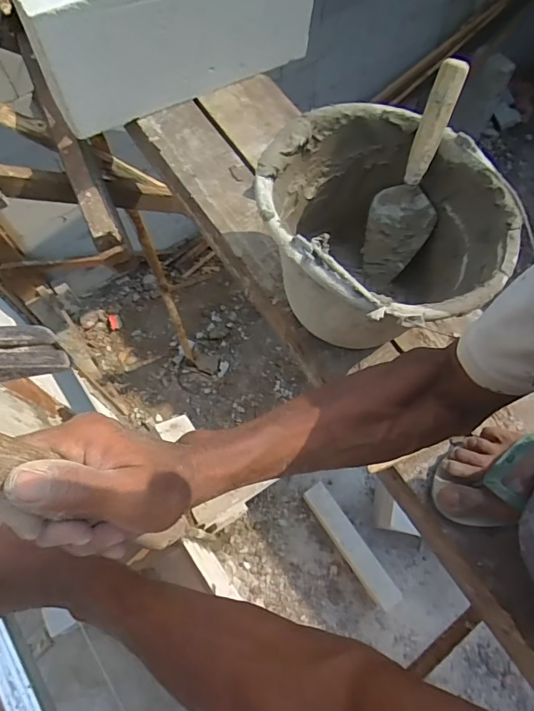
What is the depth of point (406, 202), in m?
0.561
